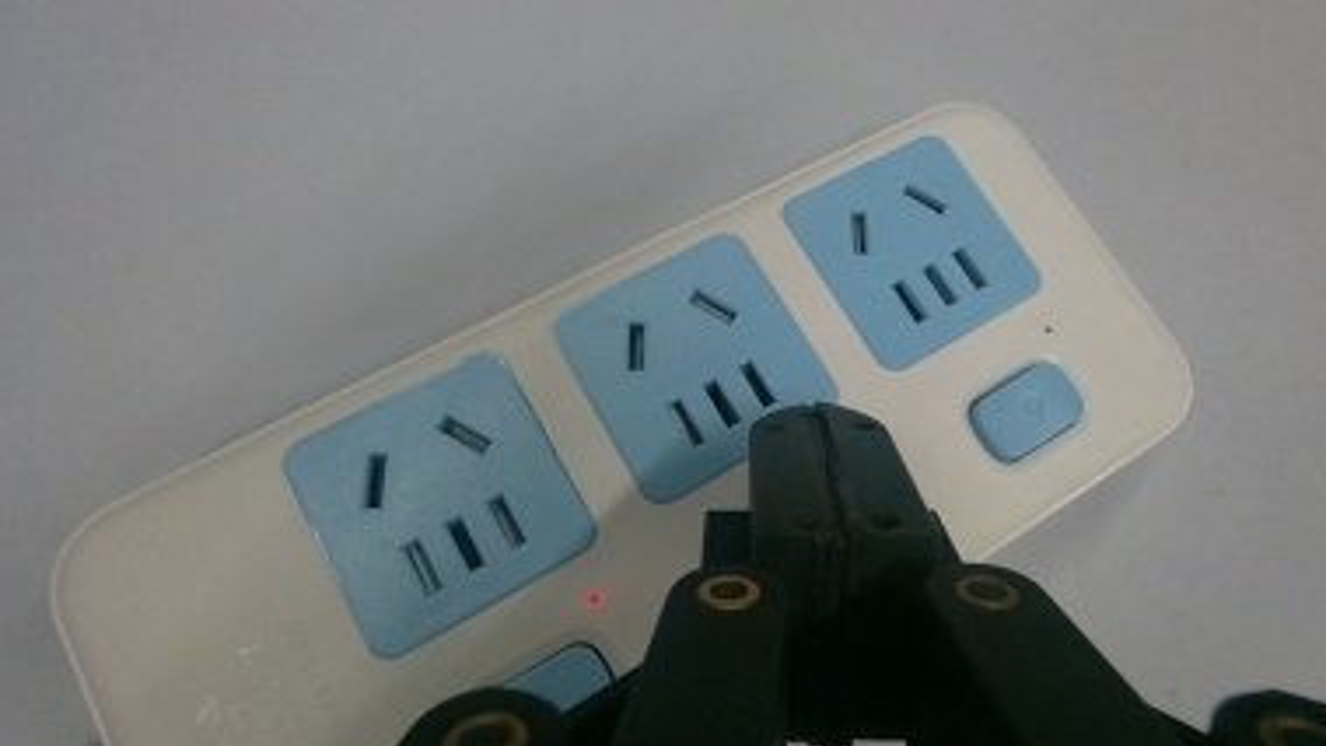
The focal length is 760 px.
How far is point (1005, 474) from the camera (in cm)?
11.9
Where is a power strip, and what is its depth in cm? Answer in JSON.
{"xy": [446, 530], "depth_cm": 10.7}
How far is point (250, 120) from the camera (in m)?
0.15
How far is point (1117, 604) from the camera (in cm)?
14.7
